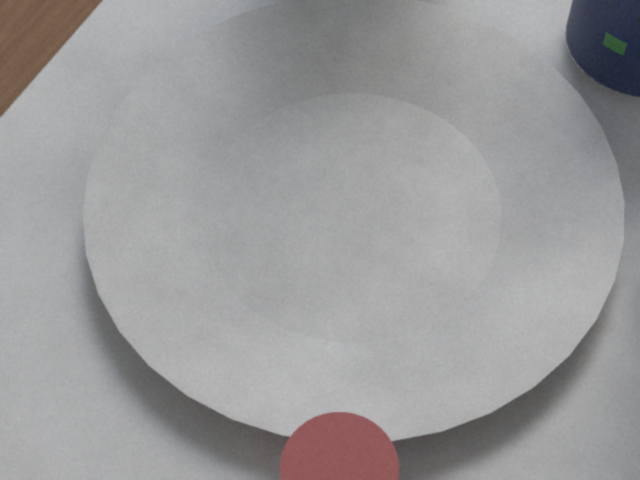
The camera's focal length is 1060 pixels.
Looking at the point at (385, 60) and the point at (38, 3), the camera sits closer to the point at (385, 60).
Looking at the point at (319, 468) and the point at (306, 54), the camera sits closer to the point at (319, 468).
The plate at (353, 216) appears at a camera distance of 41.6 cm.
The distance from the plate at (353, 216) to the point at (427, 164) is 3.9 cm.
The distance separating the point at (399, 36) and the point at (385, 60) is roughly 1.2 cm.
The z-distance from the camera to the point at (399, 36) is 45.3 cm.
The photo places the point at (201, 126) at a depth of 43.4 cm.
